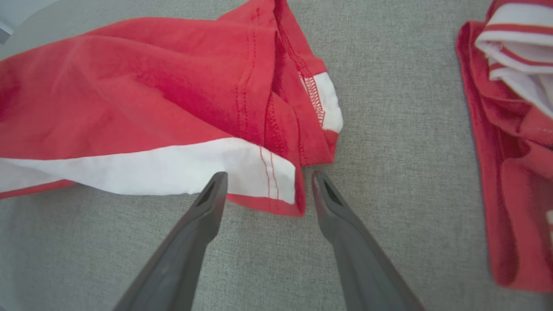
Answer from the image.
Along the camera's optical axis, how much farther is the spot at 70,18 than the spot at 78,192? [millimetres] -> Approximately 114 millimetres.
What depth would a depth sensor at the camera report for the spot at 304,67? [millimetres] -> 131 millimetres from the camera.
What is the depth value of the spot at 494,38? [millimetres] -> Around 94 millimetres.
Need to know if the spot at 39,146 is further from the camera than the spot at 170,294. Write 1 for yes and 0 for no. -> 1
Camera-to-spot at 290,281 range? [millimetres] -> Estimated at 114 millimetres.
